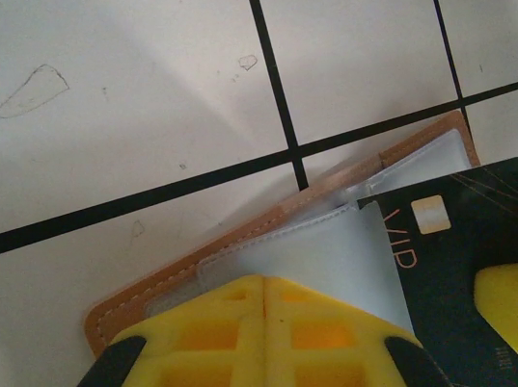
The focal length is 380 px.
relative position of the black card wrt fingertips in gripper coords
(A) right by 5.6 cm, up by 0.9 cm, forward by 1.7 cm
(B) left by 5.6 cm, up by 0.9 cm, forward by 1.7 cm

A

